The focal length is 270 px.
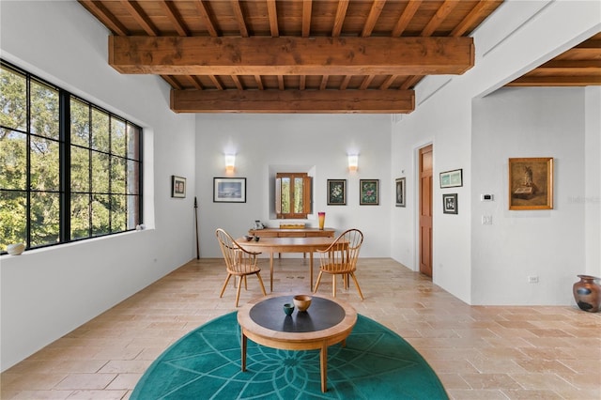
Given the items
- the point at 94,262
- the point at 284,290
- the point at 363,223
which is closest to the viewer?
the point at 94,262

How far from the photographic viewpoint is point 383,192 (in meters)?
6.17

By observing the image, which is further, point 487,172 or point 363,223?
point 363,223

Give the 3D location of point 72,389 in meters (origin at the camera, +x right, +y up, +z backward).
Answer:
(-1.62, -1.34, -1.92)

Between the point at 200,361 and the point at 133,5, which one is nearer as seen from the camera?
the point at 200,361

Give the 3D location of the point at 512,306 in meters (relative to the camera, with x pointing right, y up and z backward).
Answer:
(2.67, -1.34, -3.40)

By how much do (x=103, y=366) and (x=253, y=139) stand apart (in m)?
4.82

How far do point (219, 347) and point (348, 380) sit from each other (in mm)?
1177

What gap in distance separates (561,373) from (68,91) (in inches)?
202

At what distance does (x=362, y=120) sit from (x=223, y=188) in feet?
11.5

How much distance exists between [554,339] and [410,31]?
3608 millimetres

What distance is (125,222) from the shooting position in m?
3.86

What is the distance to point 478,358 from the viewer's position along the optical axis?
2289 millimetres

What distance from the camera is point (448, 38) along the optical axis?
10.8 feet

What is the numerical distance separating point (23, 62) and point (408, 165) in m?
5.43

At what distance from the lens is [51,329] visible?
8.18ft

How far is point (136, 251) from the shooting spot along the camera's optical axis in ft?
12.6

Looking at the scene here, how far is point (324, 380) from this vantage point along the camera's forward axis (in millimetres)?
1868

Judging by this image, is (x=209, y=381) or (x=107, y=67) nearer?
(x=209, y=381)

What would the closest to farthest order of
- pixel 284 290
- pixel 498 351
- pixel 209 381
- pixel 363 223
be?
1. pixel 209 381
2. pixel 498 351
3. pixel 284 290
4. pixel 363 223

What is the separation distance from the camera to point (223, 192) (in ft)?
20.2

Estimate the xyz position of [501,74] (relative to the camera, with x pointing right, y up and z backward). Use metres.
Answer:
(2.18, 1.36, -2.93)

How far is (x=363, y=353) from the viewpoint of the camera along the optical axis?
2338 millimetres
